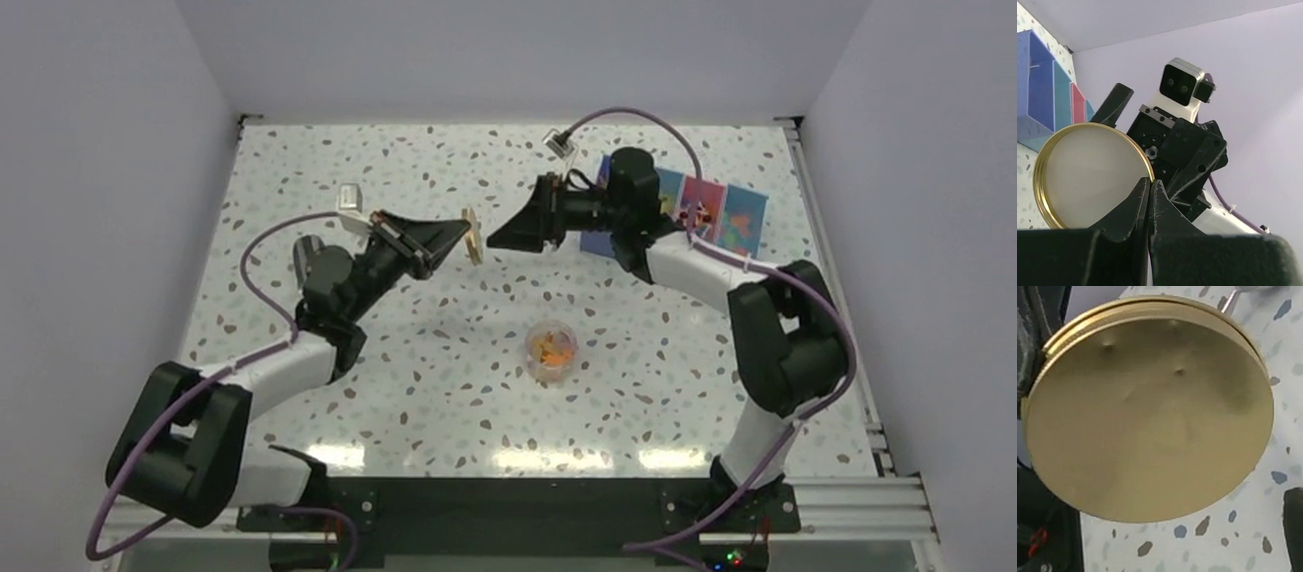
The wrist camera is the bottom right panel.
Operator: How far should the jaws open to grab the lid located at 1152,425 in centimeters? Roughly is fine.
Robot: 8
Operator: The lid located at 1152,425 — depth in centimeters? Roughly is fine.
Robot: 16
